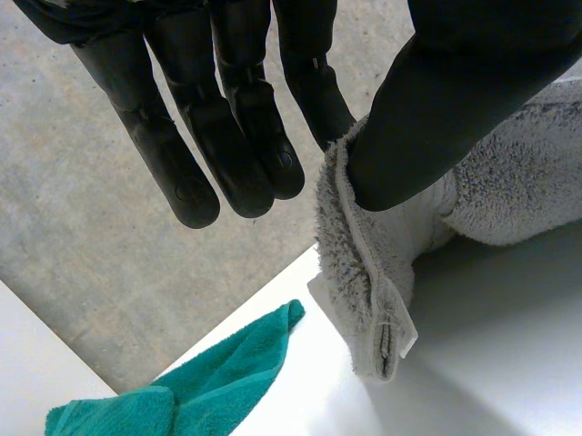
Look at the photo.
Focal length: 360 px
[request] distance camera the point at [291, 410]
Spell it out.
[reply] eleven inches
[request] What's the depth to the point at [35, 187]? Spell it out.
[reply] twenty-two inches
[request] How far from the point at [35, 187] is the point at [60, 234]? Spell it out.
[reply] three inches
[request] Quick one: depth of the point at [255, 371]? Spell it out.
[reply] fourteen inches
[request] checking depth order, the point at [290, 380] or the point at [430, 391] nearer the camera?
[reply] the point at [430, 391]
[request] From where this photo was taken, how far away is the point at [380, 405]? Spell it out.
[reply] nine inches
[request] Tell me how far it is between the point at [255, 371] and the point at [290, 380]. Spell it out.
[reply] two inches
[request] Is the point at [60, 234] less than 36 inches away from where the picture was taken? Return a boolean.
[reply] true
